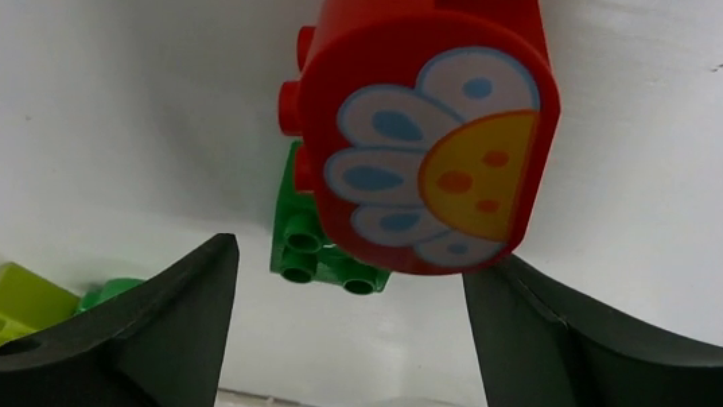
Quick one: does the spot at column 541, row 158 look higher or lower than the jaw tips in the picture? Higher
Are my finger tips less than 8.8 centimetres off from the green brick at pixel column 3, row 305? No
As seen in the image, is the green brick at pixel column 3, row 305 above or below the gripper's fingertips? Below
